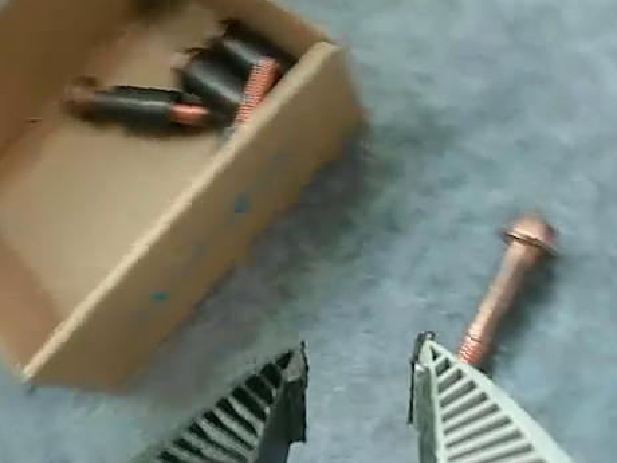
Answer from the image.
Who's farther from the camera here, pixel column 401, row 138 or the bolt @ column 503, row 289? Use a full sentence. It may not be in the frame, in which case answer "not visible".
Between pixel column 401, row 138 and the bolt @ column 503, row 289, the one lying at greater depth is pixel column 401, row 138.
Locate the box with one point. It may not be in the frame, in which case answer "not visible".
column 201, row 234
ok so pixel column 111, row 423 and pixel column 109, row 20, which one is further away from the camera in this shot
Use a full sentence.
Of the pair pixel column 111, row 423 and pixel column 109, row 20, the one farther out is pixel column 109, row 20.
